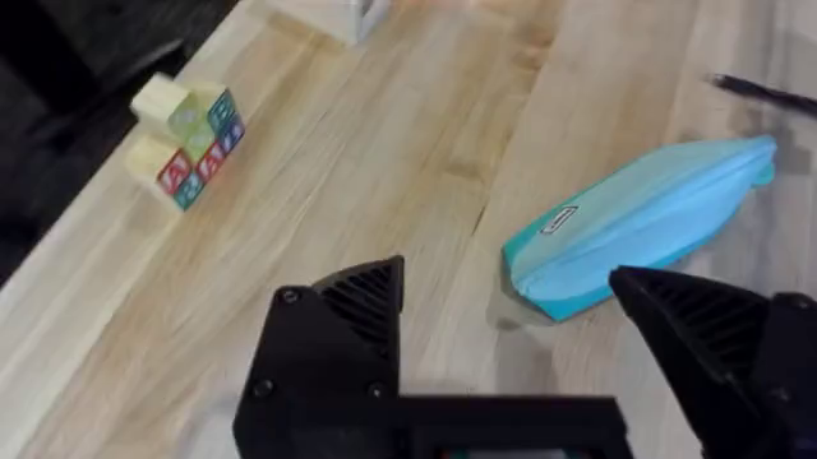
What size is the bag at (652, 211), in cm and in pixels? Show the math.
Real size ≈ 22.2 cm
Endpoints: (515, 290), (775, 141)
Size in pixels = sqrt((775 - 515)^2 + (290 - 141)^2) = 300 px
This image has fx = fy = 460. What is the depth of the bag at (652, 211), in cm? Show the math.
Depth = focal length * real size / size in pixels = 460 * 22.2 / 300 = 34.0 cm
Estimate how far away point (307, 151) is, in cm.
42.4
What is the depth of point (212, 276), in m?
0.373
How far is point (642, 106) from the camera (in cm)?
47.2
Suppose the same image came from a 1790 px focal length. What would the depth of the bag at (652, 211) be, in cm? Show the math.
Depth = focal length * real size / size in pixels = 1790 * 22.2 / 300 = 132.5 cm
